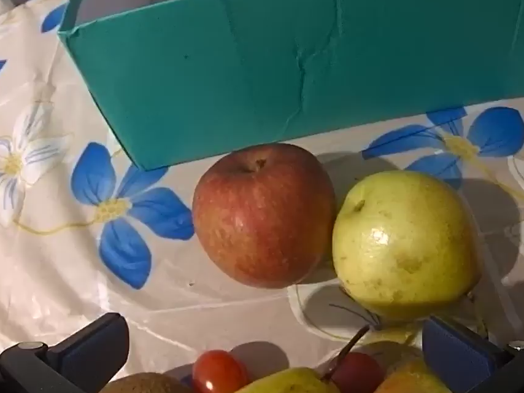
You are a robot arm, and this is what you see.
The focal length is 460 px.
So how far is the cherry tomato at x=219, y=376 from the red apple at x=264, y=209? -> 7.2cm
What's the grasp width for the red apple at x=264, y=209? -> 6.0cm
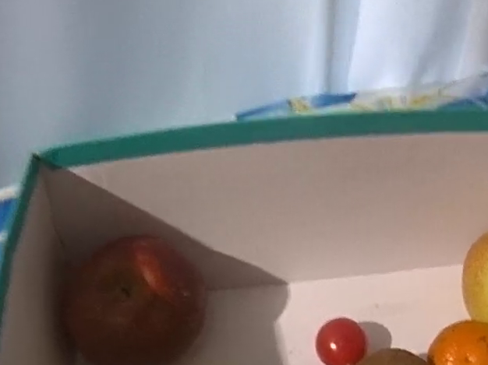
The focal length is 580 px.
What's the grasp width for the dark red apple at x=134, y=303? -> 6.6cm
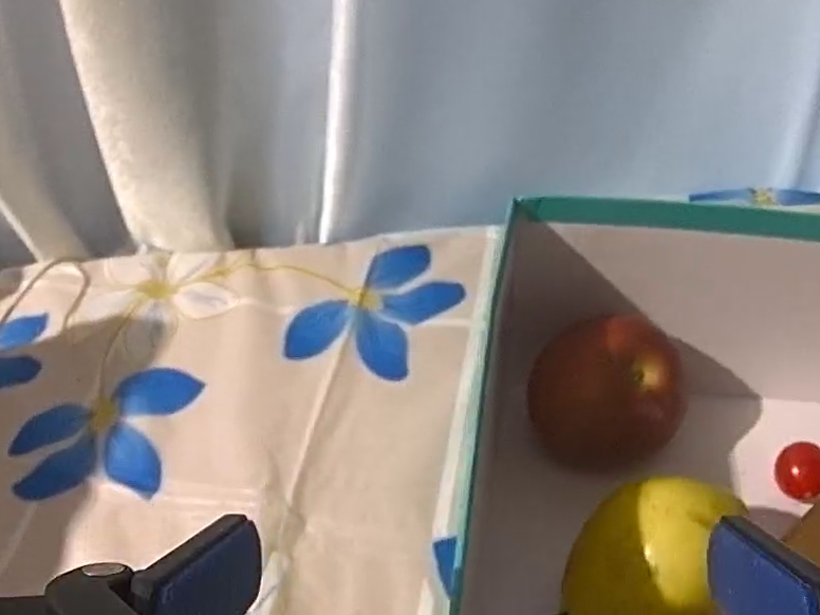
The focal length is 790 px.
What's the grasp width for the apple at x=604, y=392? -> 6.5cm
